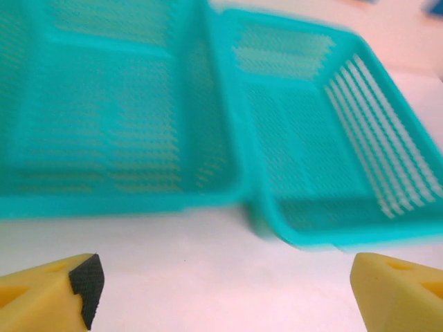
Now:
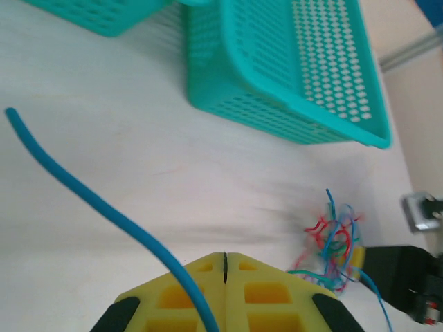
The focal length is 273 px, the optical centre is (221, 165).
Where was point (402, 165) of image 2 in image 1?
out of view
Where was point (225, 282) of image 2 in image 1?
on the gripper
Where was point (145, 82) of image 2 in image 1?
[220, 232]
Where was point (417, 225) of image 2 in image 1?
out of view
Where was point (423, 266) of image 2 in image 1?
out of view
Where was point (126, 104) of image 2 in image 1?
[210, 258]
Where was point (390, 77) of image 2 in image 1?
out of view
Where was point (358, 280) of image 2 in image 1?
out of view
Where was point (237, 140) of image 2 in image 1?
[310, 251]
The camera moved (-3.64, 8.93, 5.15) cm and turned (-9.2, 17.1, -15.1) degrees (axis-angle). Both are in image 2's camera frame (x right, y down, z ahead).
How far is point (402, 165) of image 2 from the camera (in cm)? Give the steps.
In image 1: out of view, so can't triangulate
Depth by eye ≈ 63.4 cm
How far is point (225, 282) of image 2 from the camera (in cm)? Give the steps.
In image 1: it moves with the camera, so can't triangulate
Depth by eye ≈ 7.1 cm
